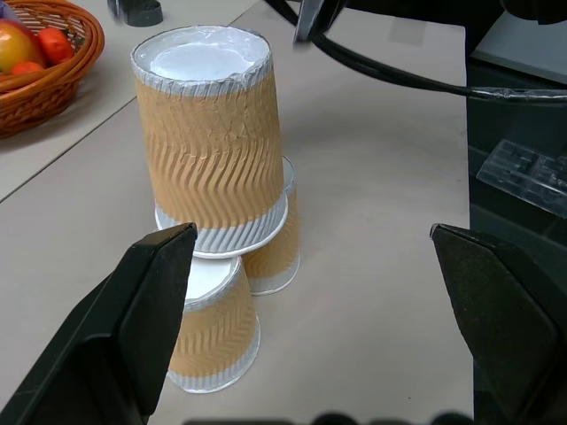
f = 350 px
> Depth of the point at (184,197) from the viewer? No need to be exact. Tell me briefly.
I'd estimate 7 inches.
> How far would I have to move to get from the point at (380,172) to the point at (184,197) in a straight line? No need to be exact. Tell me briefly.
Looks like 9 inches.
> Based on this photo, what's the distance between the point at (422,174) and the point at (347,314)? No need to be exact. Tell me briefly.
approx 7 inches
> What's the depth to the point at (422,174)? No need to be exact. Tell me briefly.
Close to 14 inches.
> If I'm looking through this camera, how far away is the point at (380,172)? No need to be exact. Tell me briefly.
Depth: 14 inches.
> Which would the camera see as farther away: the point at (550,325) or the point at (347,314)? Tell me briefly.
The point at (347,314), I'd say.
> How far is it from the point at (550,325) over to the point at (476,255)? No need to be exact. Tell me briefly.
Just about 1 inch.
